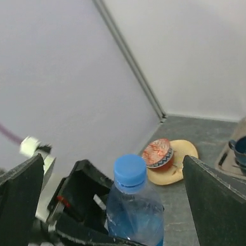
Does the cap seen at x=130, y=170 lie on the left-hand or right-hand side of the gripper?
right
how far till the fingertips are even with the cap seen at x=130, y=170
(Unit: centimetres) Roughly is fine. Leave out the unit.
4
